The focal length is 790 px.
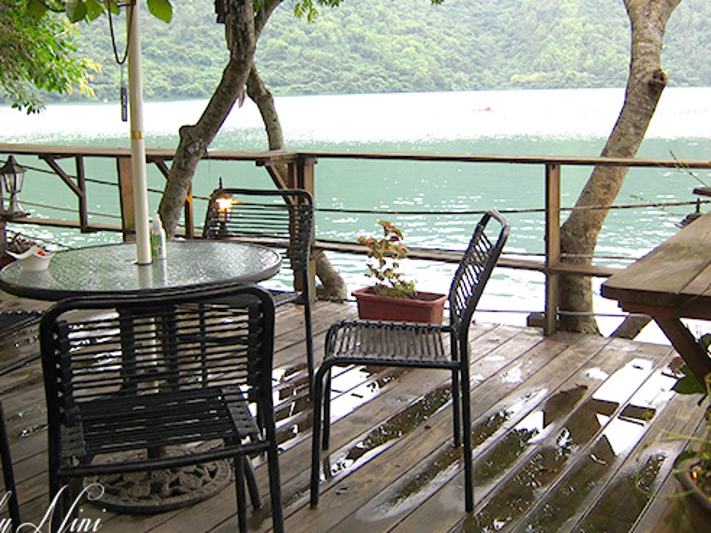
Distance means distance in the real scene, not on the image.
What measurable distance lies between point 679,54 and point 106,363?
68.5 feet

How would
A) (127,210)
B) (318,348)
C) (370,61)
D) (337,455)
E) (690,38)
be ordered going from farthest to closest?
1. (370,61)
2. (690,38)
3. (127,210)
4. (318,348)
5. (337,455)

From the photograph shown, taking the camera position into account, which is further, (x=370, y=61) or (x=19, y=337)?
(x=370, y=61)

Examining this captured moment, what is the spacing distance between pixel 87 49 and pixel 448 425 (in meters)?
24.9

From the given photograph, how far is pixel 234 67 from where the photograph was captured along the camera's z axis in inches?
164

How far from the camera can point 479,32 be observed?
25.9 metres

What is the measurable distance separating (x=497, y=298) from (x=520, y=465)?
13.7 m

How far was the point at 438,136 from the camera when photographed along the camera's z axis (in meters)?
34.3

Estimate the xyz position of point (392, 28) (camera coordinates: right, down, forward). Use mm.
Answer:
(1124, -7271, 24032)

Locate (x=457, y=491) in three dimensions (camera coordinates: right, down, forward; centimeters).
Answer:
(29, 64, 228)

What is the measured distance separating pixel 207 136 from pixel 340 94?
781 inches

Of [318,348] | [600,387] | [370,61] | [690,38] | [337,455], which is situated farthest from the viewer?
[370,61]

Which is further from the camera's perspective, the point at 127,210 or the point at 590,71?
the point at 590,71

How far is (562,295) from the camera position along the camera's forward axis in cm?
531

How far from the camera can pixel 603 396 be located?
9.72ft

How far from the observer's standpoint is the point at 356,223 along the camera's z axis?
24692 millimetres

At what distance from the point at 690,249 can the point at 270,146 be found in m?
4.84

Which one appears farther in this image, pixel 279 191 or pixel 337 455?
pixel 279 191

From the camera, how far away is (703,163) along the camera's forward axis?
124 inches

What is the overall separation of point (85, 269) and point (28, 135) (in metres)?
35.5

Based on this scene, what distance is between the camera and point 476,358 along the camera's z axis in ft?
11.2

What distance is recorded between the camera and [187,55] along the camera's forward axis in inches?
906

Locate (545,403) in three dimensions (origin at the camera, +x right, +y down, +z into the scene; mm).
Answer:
(693, 500, 2909)
